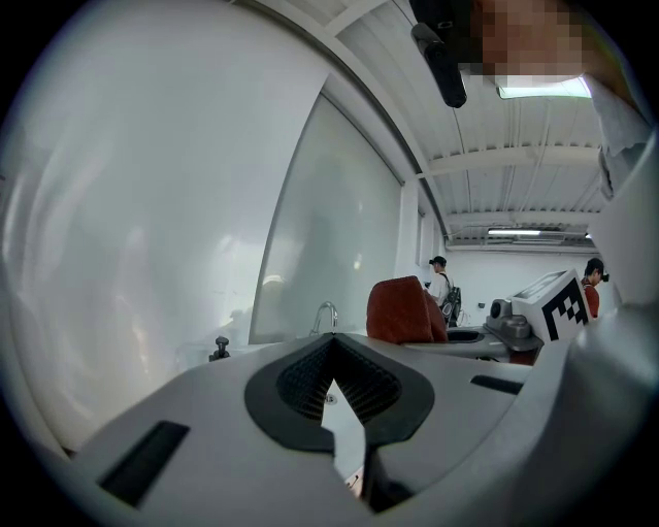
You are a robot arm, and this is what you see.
(1) Estimate the camera's range to the point at x=350, y=117. Measure in cm. Digits only.
Solution: 115.5
(2) please estimate depth for the point at x=334, y=135
Measure in cm. Digits only.
Solution: 103.3
(3) From this vantage point, how far off is the point at x=193, y=239, in cm? Digits only.
Solution: 39.2
(4) What's the range from the camera to the point at x=341, y=179, in cm? Digits only.
Solution: 109.6
